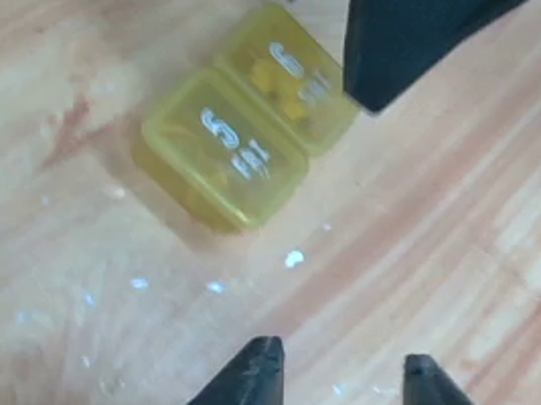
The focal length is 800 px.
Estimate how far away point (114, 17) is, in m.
0.224
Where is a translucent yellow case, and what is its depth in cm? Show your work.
Position in the image: (276, 59)
Edges: (241, 27), (345, 129)
Size in pixels = sqrt((345 - 241)**2 + (129 - 27)**2) = 146 px
Real size ~ 4.0 cm
Distance = focal length * real size / size in pixels = 800 * 4.0 / 146 = 21.9 cm
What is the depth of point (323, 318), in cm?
23.5
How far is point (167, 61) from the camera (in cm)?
22.9
